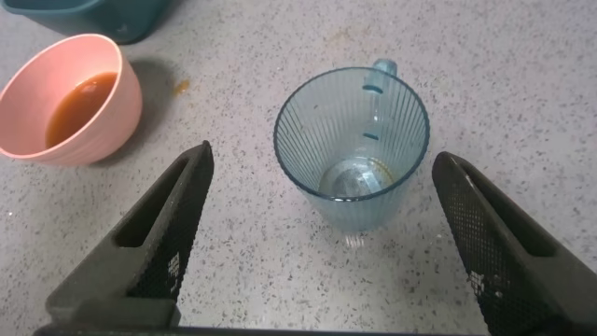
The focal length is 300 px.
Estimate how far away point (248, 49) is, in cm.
36.3
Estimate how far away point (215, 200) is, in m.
0.290
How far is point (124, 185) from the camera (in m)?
0.322
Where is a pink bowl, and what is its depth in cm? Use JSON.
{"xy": [86, 55], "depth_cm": 33.6}
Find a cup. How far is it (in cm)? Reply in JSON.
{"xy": [351, 129], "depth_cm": 23.6}
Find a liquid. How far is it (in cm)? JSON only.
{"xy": [79, 105], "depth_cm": 35.0}
